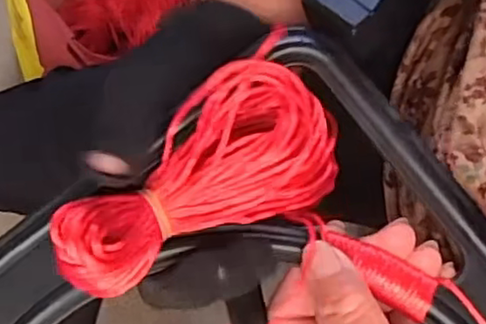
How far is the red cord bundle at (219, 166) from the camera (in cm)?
26.7
